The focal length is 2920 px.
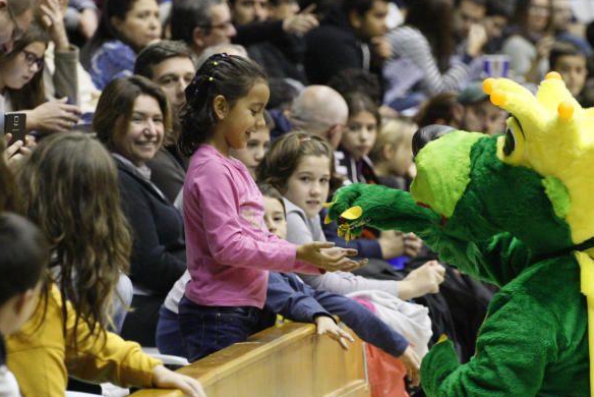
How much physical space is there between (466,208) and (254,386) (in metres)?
0.91

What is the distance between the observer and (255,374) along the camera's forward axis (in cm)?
807

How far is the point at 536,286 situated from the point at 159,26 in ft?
19.7

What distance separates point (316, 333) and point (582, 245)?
1586mm

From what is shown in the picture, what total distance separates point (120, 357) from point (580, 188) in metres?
1.25

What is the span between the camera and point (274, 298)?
361 inches

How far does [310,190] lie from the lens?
10.2 metres

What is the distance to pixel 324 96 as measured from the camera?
12.2 metres

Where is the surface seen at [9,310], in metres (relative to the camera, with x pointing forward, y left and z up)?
(5.79, 0.57, -0.22)

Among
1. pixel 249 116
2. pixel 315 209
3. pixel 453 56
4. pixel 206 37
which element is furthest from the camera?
pixel 453 56

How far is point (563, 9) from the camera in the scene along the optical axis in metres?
21.4

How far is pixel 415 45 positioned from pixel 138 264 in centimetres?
686

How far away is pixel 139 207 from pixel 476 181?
2.73 metres

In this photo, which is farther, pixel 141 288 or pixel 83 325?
pixel 141 288

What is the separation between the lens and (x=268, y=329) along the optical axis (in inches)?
351

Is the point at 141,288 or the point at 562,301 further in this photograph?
the point at 141,288

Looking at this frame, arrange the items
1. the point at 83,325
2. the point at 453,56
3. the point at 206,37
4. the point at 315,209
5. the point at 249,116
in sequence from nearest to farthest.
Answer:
1. the point at 83,325
2. the point at 249,116
3. the point at 315,209
4. the point at 206,37
5. the point at 453,56

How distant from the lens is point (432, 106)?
14.3m

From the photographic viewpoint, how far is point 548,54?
60.8 feet

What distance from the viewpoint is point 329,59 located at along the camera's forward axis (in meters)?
14.9

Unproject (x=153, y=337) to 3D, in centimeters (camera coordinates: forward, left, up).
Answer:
(1011, 50, -48)

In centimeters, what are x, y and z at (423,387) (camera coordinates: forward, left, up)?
(799, -35, -52)

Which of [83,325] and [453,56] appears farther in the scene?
[453,56]
